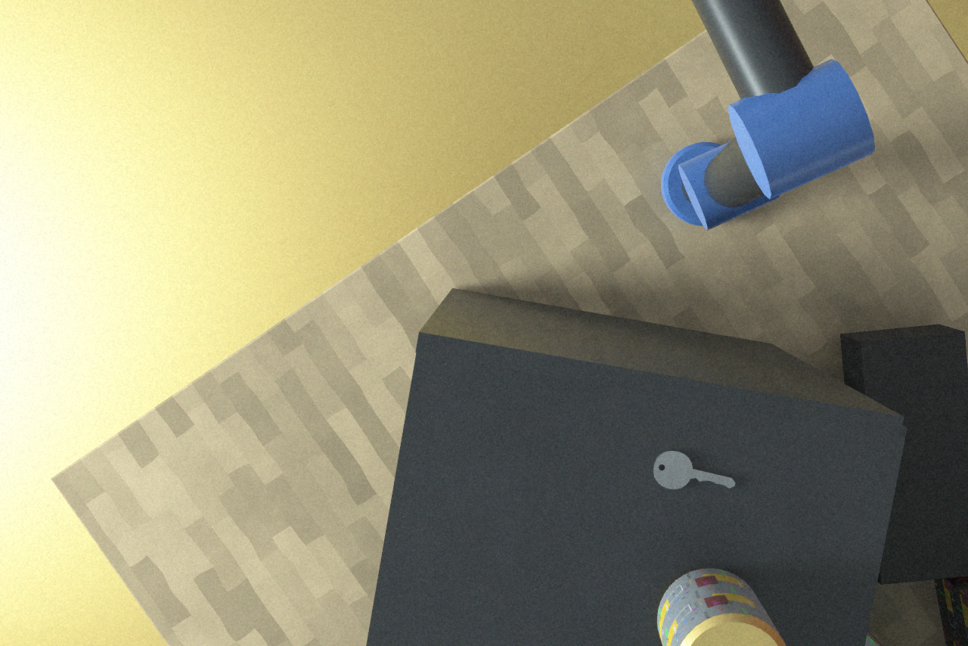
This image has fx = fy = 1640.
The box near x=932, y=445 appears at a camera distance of 1.5 m.
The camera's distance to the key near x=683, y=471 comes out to 1.0 m.
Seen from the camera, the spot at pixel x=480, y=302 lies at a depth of 1.4 m.
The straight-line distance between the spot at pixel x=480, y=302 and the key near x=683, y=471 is 0.4 m.
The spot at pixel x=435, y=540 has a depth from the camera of 1.0 m.
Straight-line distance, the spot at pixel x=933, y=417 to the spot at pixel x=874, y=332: 0.1 m.
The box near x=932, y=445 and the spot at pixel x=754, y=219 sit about 0.3 m from each other.
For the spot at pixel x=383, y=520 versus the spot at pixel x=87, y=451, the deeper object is the spot at pixel x=87, y=451.
